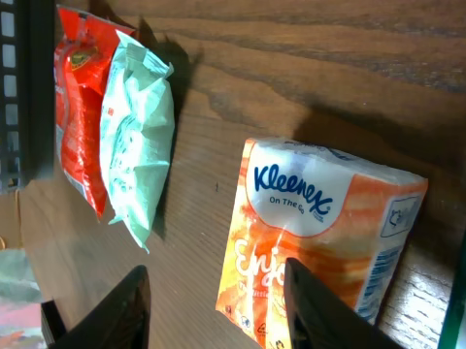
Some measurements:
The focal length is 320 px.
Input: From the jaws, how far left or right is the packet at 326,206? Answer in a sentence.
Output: That's 3.3 cm right.
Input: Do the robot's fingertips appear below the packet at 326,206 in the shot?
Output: Yes.
